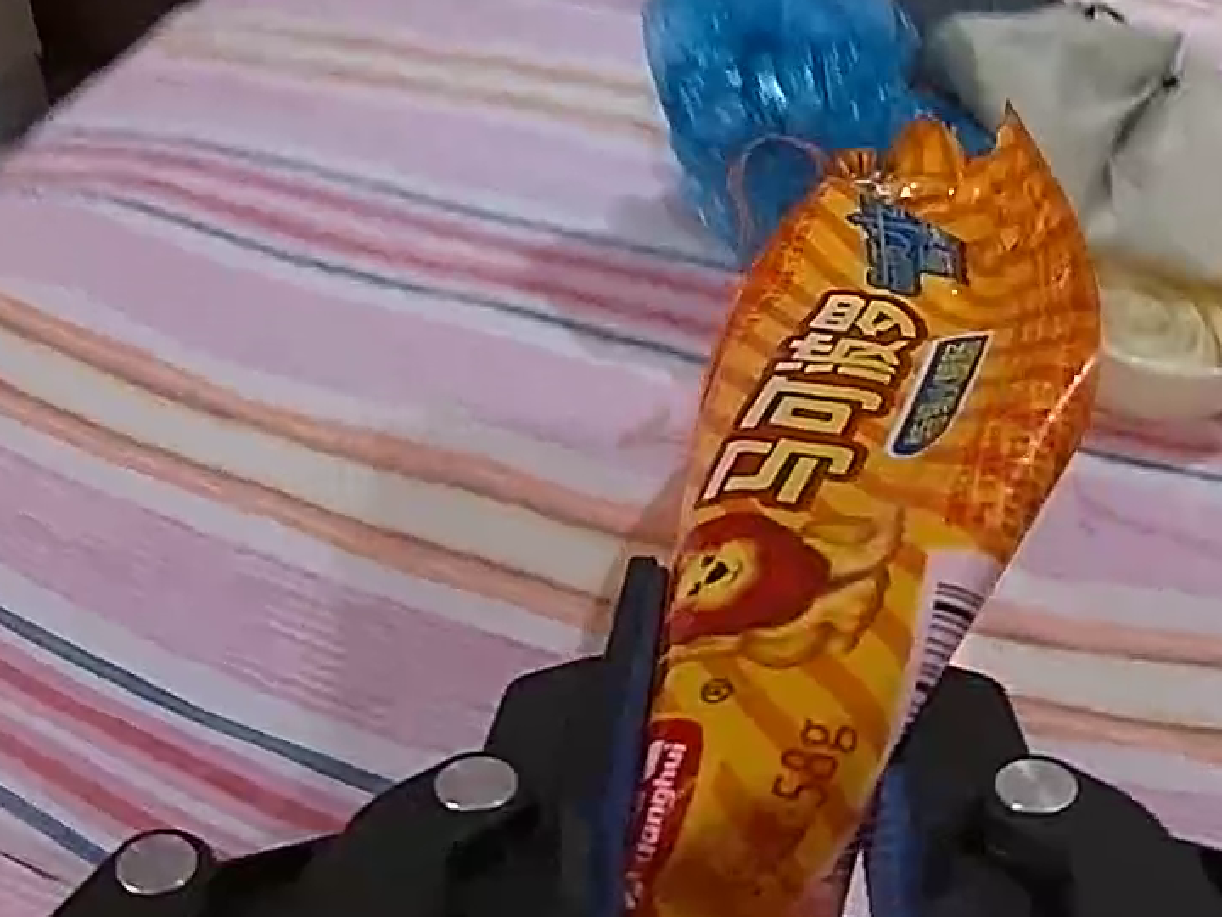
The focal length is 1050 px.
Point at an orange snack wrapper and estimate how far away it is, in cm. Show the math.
Position in the image: (890, 420)
Edge pixels: (677, 524), (952, 658)
Span in the image = sqrt((952 - 677)^2 + (658 - 524)^2) = 306 px
Real span ≈ 2.9 cm
Depth = focal length * real span / span in the image = 1050 * 2.9 / 306 = 10.0 cm
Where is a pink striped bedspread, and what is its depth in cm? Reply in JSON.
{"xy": [77, 474], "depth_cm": 17.1}
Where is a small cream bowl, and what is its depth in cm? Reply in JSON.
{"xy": [1182, 340], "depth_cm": 21.4}
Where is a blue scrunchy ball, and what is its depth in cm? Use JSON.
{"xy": [771, 56], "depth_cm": 20.2}
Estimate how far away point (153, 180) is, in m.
0.237
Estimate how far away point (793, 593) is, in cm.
9.2
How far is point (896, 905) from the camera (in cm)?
7.1
